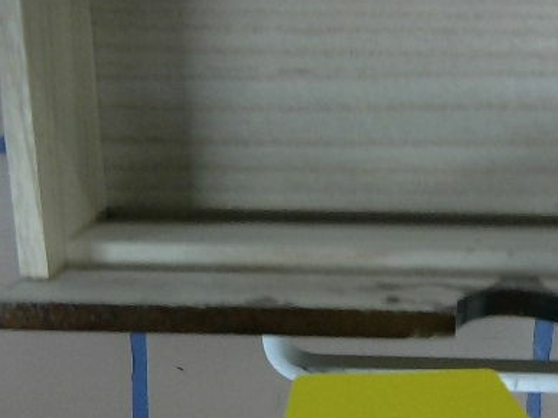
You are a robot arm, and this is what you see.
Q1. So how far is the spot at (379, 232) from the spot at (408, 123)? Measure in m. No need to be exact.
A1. 0.05m.

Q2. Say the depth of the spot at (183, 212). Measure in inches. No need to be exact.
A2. 11in.

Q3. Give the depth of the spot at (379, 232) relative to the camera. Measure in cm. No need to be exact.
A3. 26cm.

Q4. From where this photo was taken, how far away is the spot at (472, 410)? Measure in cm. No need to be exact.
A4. 13cm.

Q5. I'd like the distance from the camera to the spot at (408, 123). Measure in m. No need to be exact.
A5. 0.26m.

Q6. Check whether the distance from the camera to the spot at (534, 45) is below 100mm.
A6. No.

